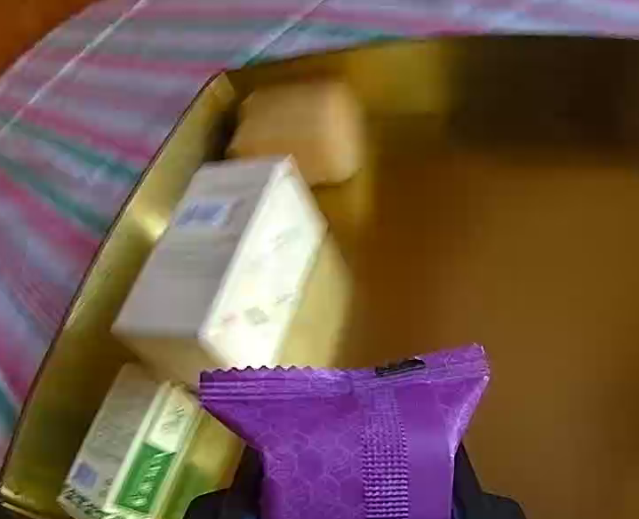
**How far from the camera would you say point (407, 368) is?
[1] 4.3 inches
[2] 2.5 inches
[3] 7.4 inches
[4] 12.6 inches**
[1]

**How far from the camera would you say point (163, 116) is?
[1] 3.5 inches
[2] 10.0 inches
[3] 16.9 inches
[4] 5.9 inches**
[3]

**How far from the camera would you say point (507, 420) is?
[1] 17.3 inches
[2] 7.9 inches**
[2]

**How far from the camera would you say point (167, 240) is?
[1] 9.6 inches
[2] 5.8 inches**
[1]

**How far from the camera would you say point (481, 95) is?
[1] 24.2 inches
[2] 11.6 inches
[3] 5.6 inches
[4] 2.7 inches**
[2]

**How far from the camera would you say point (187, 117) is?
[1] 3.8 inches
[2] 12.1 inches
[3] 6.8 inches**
[2]

